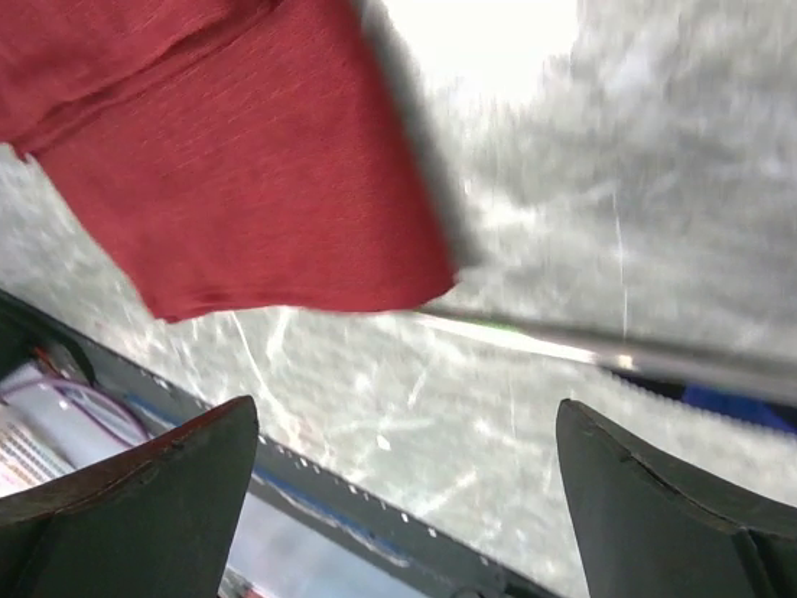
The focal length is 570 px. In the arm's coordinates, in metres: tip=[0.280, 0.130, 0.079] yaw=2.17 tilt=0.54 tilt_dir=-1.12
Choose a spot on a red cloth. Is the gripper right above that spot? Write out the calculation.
Red cloth: pixel (244, 176)
Spot straight below the gripper: (513, 272)
Offset right in the picture ≈ -0.107 m
Offset up in the picture ≈ 0.010 m
Picture right, in the arm's axes = (cos(yaw), sin(yaw)) = (cos(2.17), sin(2.17)) = (-0.564, 0.826)
Picture up, in the arm's axes = (-sin(yaw), cos(yaw)) = (-0.826, -0.564)
Move = offset right × picture right + offset up × picture up = -0.107 × (-0.564, 0.826) + 0.010 × (-0.826, -0.564) = (0.052, -0.094) m
New position = tip + move = (0.280, 0.130) + (0.052, -0.094) = (0.332, 0.036) m
Distance to move = √(0.052² + (-0.094)²) = 0.107 m
Lined up (within 0.02 m)? 0.107 ≥ 0.02, so no
